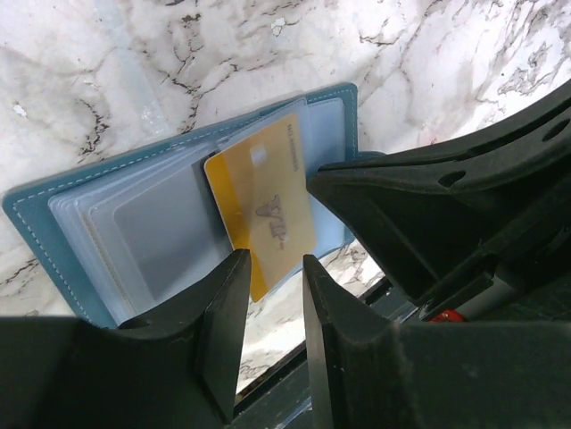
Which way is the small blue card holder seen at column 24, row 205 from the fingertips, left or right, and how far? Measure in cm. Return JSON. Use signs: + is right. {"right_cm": -8}
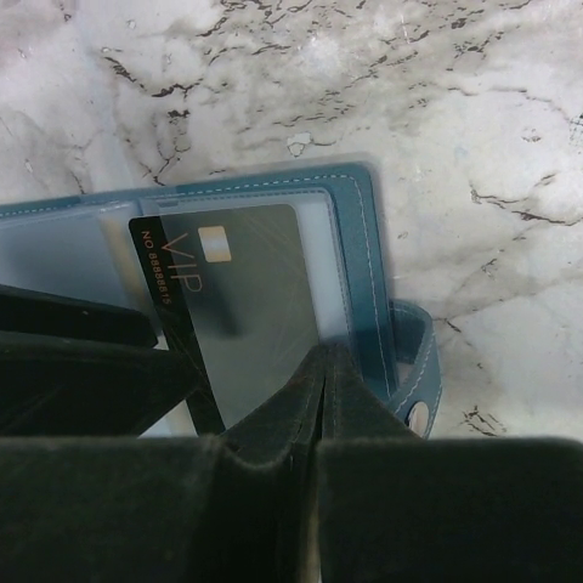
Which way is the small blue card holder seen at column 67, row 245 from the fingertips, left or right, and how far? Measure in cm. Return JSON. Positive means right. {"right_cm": -9}
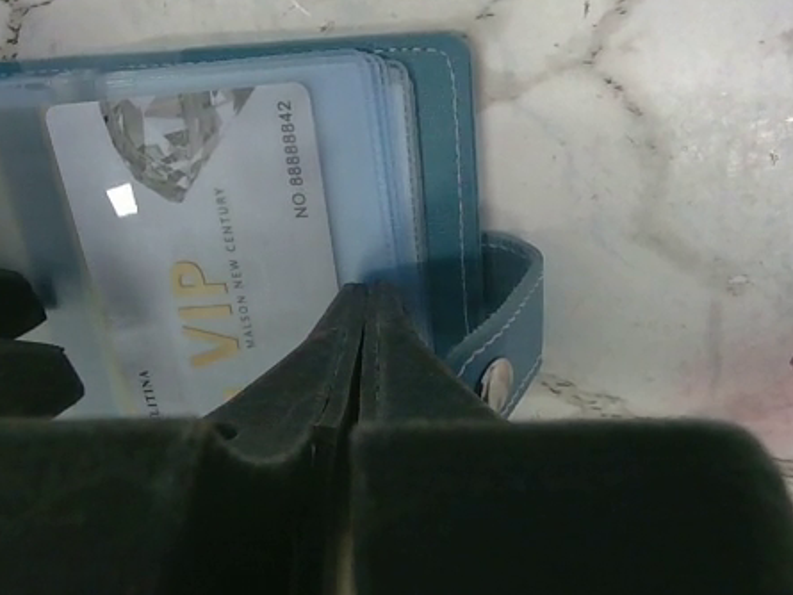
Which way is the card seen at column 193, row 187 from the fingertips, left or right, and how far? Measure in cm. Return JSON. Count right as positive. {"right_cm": -4}
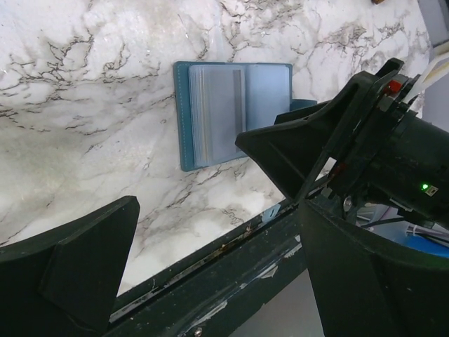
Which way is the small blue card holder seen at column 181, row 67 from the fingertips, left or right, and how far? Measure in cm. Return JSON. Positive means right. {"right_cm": -3}
